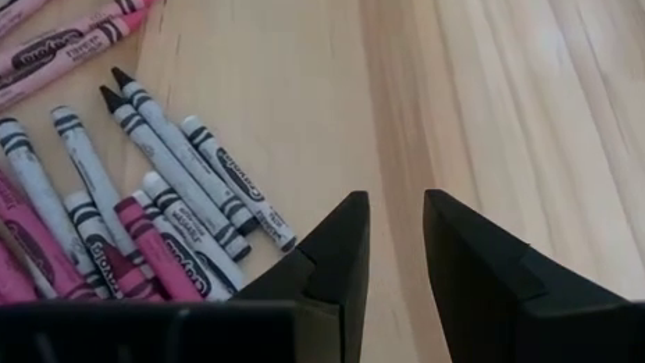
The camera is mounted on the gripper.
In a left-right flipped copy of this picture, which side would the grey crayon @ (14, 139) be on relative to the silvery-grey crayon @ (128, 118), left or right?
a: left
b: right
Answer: b
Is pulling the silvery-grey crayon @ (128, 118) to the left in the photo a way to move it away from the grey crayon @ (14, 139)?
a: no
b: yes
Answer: a
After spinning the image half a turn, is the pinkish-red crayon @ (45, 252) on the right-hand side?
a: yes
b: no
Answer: a
